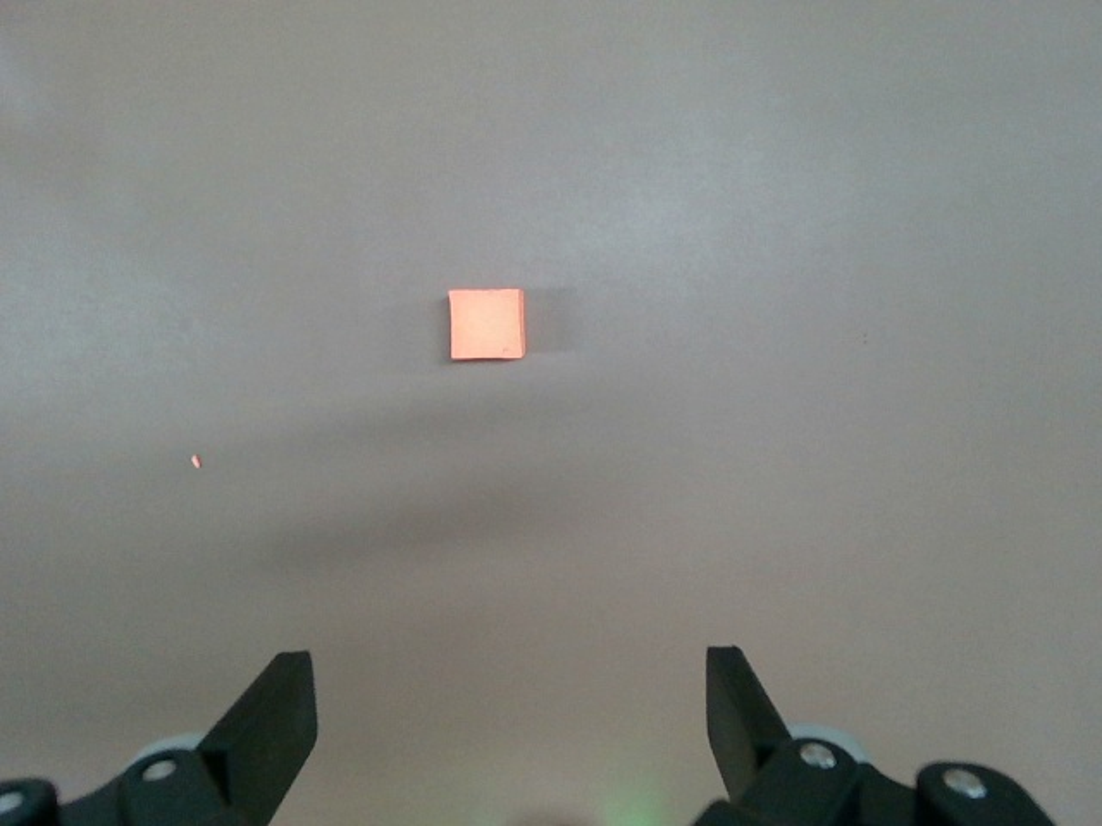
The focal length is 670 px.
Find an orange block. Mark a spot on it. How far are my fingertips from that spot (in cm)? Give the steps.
Where the fingertips would meet: pixel (511, 658), depth: about 16.4 cm
Orange block: pixel (488, 317), depth: about 58.8 cm
Forward = object depth - fingertip depth = 58.8 - 16.4 = 42.4 cm
Right of the fingertips: about -4.8 cm
Down from the fingertips: about -14.6 cm
Total distance = sqrt(forward^2 + right^2 + down^2) = sqrt(42.4^2 + (-4.8)^2 + (-14.6)^2) = 45.1 cm
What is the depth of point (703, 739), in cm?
71.3
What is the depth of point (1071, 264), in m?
0.623
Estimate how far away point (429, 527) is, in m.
0.673
